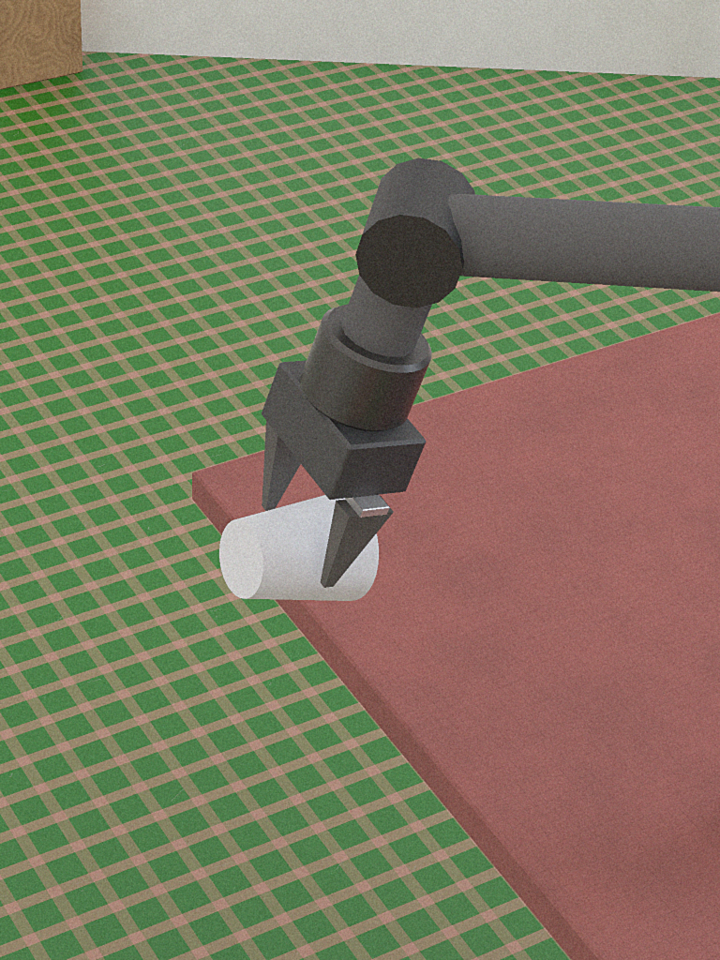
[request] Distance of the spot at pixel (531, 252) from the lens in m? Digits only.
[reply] 1.22
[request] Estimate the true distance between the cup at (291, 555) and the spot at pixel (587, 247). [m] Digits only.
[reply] 0.28
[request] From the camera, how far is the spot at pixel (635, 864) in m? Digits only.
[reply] 1.44
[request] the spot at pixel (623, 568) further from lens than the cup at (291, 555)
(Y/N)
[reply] Y.
